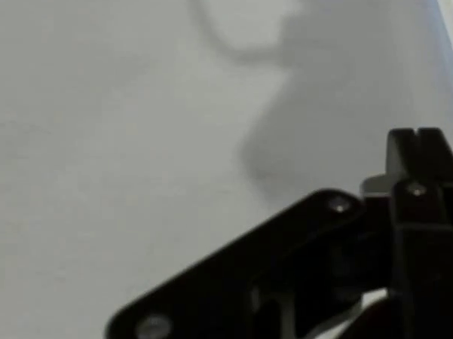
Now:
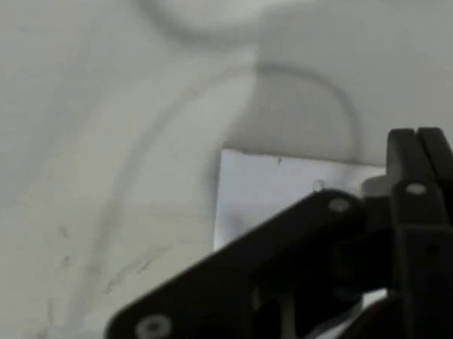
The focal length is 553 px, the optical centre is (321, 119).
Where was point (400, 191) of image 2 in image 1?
on the gripper
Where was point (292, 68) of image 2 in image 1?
hidden
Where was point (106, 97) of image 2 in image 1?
hidden
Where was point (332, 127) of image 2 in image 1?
hidden
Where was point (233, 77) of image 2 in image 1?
hidden
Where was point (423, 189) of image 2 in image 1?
on the gripper
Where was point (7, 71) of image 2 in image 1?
hidden
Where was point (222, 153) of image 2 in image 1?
out of view
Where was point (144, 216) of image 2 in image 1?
out of view
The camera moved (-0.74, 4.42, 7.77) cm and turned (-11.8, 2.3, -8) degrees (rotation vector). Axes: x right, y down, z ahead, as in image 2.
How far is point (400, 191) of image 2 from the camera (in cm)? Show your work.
Match in image 1: it moves with the camera, so can't triangulate
Estimated depth ≈ 12.8 cm
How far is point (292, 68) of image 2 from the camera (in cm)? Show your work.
Match in image 1: hidden, so can't triangulate
Estimated depth ≈ 24.1 cm
